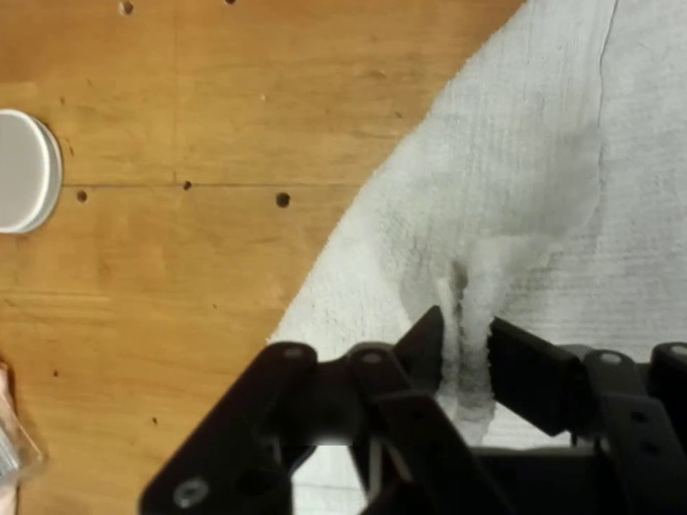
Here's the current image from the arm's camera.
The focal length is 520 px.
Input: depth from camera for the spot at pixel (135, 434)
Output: 0.369 m
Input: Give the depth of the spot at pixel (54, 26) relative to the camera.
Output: 0.378 m
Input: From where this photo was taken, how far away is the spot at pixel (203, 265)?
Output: 0.344 m
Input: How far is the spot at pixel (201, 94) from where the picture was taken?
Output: 0.338 m
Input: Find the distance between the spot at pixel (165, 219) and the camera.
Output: 0.353 m
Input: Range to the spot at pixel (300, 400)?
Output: 0.109 m
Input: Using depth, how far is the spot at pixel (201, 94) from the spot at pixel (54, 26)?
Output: 0.134 m
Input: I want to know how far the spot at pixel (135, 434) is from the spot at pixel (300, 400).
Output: 0.308 m
